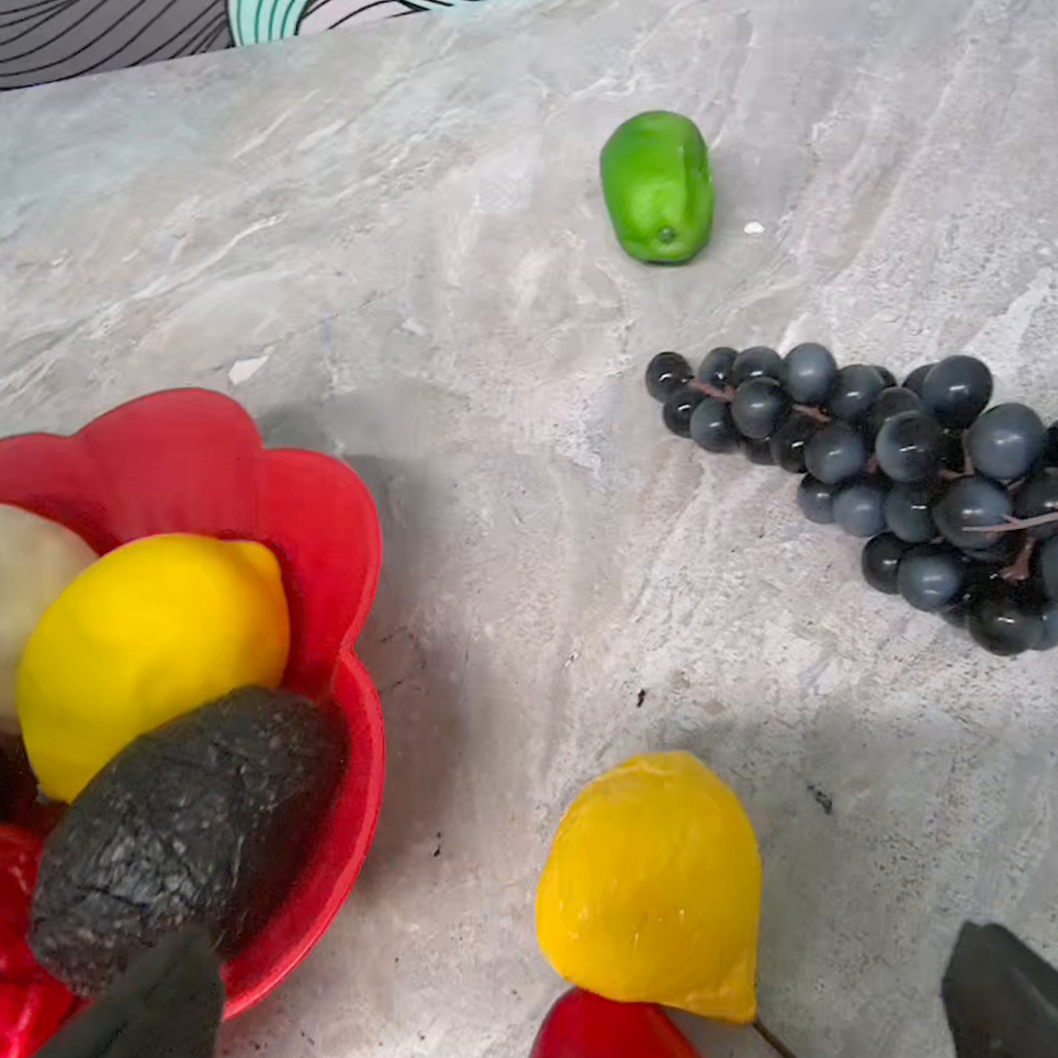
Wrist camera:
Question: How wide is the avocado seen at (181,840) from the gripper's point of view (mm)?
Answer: Around 55 millimetres.

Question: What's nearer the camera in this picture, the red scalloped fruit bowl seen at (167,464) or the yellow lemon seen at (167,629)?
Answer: The yellow lemon.

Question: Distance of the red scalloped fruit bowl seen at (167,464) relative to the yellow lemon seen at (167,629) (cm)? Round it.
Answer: Around 9 centimetres.

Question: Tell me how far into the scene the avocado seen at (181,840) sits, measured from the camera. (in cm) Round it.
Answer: Around 18 centimetres.

